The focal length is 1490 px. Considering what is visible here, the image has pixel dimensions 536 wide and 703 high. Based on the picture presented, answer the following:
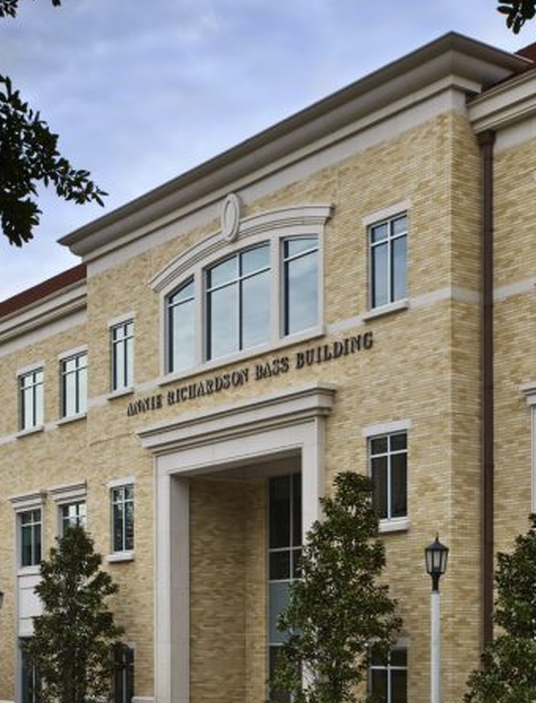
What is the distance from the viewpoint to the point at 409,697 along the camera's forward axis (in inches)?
990

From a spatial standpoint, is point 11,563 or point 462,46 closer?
point 462,46

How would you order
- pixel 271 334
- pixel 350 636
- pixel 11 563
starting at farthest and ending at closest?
pixel 11 563, pixel 271 334, pixel 350 636

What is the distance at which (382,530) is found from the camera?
86.0ft

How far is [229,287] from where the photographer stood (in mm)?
31779

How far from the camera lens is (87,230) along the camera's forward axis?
3663 centimetres

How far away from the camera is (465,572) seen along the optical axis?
80.9ft

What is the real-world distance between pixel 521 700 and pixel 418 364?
7.32m

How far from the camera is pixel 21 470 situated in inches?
1663

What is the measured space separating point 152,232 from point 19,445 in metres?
10.5

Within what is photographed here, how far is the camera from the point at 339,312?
28.1 metres

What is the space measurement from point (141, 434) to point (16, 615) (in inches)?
407

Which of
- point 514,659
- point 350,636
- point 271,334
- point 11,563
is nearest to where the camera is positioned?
point 514,659

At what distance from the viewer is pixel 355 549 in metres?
25.0

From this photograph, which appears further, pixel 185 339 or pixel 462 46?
pixel 185 339

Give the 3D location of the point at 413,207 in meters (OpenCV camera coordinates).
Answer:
(2.60, -2.57, 26.47)

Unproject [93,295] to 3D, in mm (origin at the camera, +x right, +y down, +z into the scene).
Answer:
(-4372, -1405, 37303)

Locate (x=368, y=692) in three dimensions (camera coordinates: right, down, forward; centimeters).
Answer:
(177, 603, 2618)

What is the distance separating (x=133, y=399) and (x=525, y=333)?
41.5ft

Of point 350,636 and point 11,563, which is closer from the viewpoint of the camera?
point 350,636

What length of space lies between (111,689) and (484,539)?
43.1 feet

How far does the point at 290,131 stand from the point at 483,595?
1011 cm

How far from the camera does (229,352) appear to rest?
31534 millimetres
